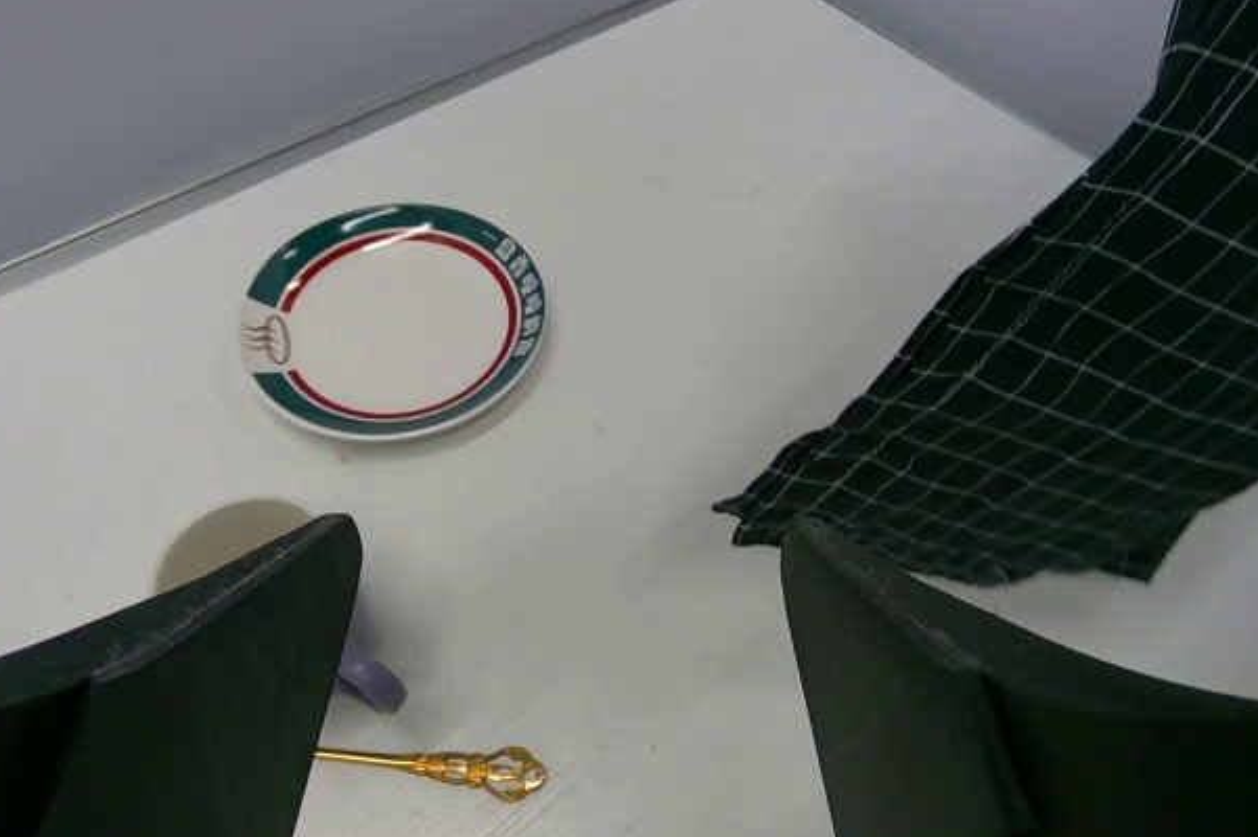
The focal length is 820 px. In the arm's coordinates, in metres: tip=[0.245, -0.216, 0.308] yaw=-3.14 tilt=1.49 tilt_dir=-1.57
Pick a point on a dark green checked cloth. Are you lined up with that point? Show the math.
Dark green checked cloth: at (1081, 396)
Spot straight below the gripper: (569, 823)
Error right in the picture ≈ 0.199 m
Error up in the picture ≈ 0.129 m
Picture right, in the arm's axes = (cos(yaw), sin(yaw)) = (cos(-3.14), sin(-3.14)) = (-1.000, -0.002)
Picture up, in the arm's axes = (-sin(yaw), cos(yaw)) = (0.002, -1.000)
Move = error right × picture right + error up × picture up = 0.199 × (-1.000, -0.002) + 0.129 × (0.002, -1.000) = (-0.199, -0.129) m
Target = tip + move = (0.245, -0.216) + (-0.199, -0.129) = (0.046, -0.345) m
Distance to move = √((-0.199)² + (-0.129)²) = 0.237 m
Lined up (within 0.02 m)? 0.237 ≥ 0.02, so no
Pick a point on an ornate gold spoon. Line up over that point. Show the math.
Ornate gold spoon: at (509, 773)
Spot straight below the gripper: (569, 823)
Error right in the picture ≈ -0.030 m
Error up in the picture ≈ 0.023 m
Picture right, in the arm's axes = (cos(yaw), sin(yaw)) = (cos(-3.14), sin(-3.14)) = (-1.000, -0.002)
Picture up, in the arm's axes = (-sin(yaw), cos(yaw)) = (0.002, -1.000)
Move = error right × picture right + error up × picture up = -0.030 × (-1.000, -0.002) + 0.023 × (0.002, -1.000) = (0.030, -0.023) m
Target = tip + move = (0.245, -0.216) + (0.030, -0.023) = (0.275, -0.239) m
Distance to move = √(0.030² + (-0.023)²) = 0.038 m
Lined up before moving (within 0.02 m)? 0.038 ≥ 0.02, so no
